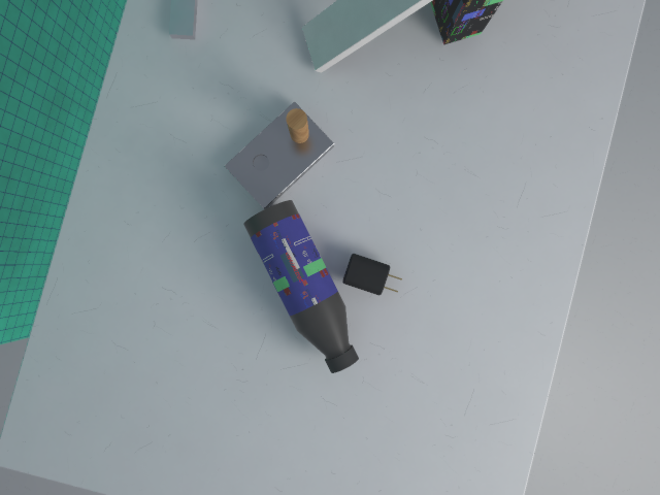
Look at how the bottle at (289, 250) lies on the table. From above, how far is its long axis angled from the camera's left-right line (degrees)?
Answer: 63
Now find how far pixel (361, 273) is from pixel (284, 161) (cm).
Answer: 14
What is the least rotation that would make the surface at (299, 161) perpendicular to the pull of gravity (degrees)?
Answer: 0
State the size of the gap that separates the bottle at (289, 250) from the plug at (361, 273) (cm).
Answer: 1
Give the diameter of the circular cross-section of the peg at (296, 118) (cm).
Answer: 2
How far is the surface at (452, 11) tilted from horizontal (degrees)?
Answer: 90
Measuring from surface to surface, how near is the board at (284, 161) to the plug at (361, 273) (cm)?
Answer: 9
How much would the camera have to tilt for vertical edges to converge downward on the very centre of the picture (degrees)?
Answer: 2
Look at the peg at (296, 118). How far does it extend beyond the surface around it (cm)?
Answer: 5
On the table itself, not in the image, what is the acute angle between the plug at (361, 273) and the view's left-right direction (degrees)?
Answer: 18
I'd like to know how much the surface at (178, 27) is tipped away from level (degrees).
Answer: 0
